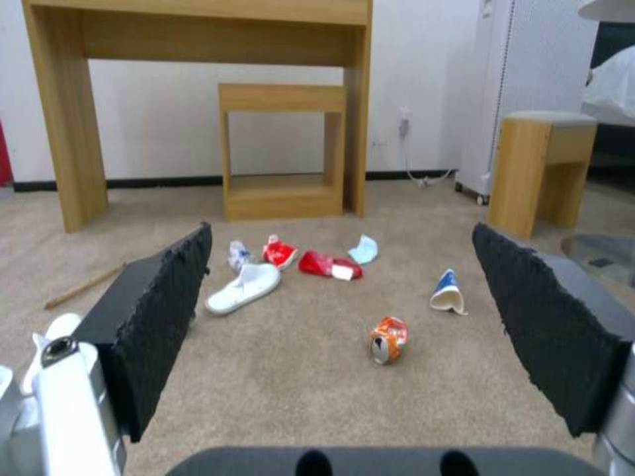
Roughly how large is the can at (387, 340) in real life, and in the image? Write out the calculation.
Physical size: about 8.2 cm
Edges: (371, 332), (403, 348)
Size in pixels = sqrt((403 - 371)^2 + (348 - 332)^2) = 36 px
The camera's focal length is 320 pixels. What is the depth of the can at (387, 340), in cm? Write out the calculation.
Depth = focal length * physical size / size in pixels = 320 * 8.2 / 36 = 72.9 cm
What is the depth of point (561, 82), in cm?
170.7
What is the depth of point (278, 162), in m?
2.068
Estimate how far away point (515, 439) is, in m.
0.605
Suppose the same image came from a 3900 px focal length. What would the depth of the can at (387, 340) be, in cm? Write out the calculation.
Depth = focal length * physical size / size in pixels = 3900 * 8.2 / 36 = 888.3 cm
